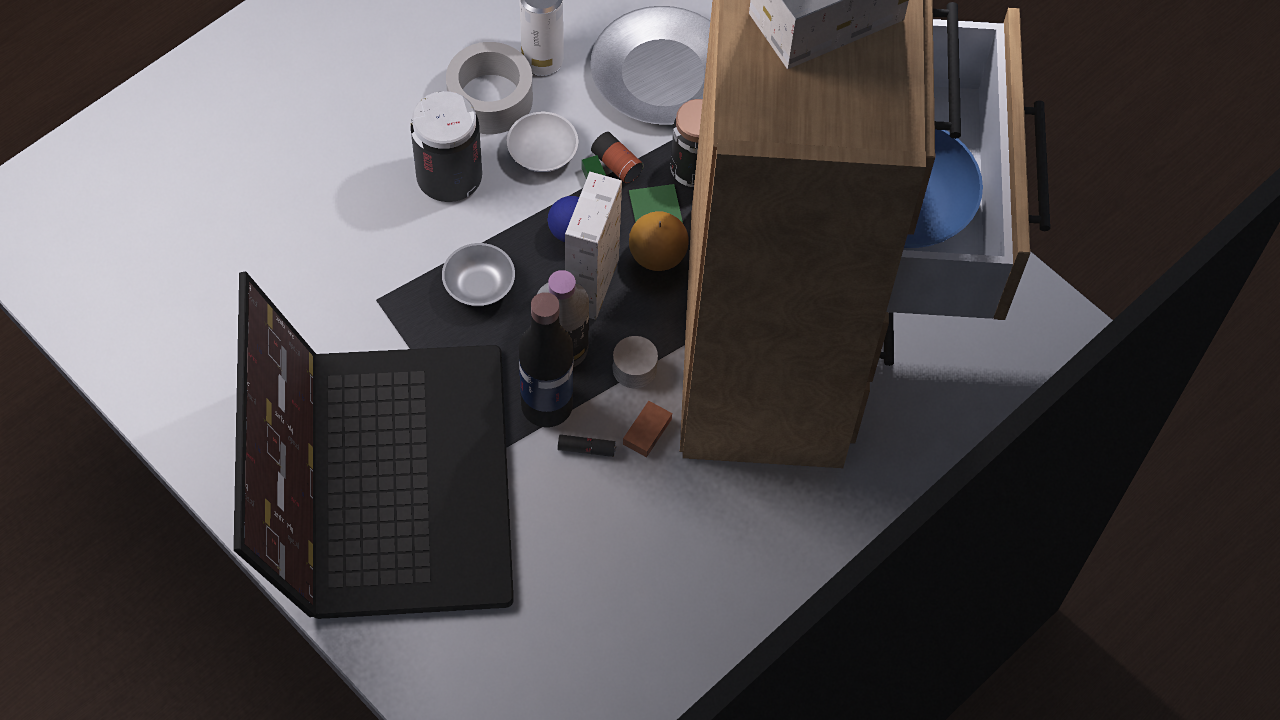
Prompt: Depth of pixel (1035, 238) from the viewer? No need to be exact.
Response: The picture puts pixel (1035, 238) at a depth of 3.4 meters.

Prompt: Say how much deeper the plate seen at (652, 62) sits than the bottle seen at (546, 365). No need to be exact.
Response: Relative to the bottle seen at (546, 365), the plate seen at (652, 62) is further back by 0.4 meters.

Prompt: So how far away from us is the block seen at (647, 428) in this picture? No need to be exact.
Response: The range from the camera to the block seen at (647, 428) is 2.3 meters.

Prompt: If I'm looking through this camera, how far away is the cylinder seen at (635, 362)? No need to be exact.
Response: By my estimate, the cylinder seen at (635, 362) is 2.4 meters from the camera.

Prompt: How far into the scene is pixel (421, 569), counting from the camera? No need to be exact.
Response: Pixel (421, 569) sits 2.3 meters from the camera.

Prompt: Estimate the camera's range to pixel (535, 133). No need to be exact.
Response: Looking through the camera, pixel (535, 133) is about 2.5 meters away.

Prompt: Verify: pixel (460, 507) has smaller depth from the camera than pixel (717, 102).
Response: no

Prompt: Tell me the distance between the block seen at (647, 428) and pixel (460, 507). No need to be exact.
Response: From the block seen at (647, 428) to pixel (460, 507) it is 0.2 meters.

